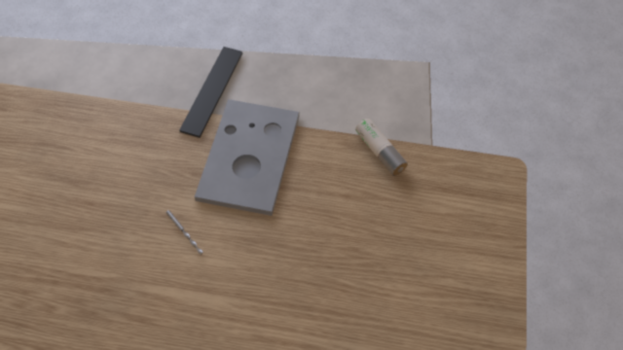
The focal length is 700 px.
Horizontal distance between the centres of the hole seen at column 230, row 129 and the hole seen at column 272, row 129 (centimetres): 4.7
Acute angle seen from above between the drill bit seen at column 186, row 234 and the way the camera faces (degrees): 41
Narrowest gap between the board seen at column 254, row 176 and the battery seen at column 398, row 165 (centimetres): 6.7
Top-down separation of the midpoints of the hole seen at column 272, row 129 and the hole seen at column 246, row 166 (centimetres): 5.6
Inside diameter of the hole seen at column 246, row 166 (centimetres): 3.1
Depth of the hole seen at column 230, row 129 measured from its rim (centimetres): 0.5
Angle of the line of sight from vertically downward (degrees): 32
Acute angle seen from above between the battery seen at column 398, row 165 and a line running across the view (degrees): 57
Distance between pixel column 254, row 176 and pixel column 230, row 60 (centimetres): 17.0
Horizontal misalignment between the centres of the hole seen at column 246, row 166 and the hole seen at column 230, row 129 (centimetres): 5.3
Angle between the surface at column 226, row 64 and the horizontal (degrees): 0
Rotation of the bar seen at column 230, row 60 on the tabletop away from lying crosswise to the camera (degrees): 72
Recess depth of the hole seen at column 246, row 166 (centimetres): 0.6
